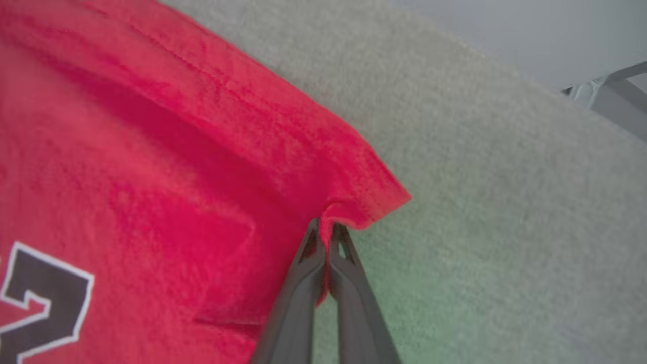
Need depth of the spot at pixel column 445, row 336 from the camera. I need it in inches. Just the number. 4.3
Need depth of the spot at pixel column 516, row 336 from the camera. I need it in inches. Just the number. 4.4
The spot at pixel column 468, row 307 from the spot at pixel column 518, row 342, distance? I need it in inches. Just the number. 1.4
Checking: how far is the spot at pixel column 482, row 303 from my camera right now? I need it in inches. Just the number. 4.3
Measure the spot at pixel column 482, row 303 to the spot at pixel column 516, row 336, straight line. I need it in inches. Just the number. 1.1
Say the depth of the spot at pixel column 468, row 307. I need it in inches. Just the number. 4.3
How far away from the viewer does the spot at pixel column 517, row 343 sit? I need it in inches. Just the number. 4.5
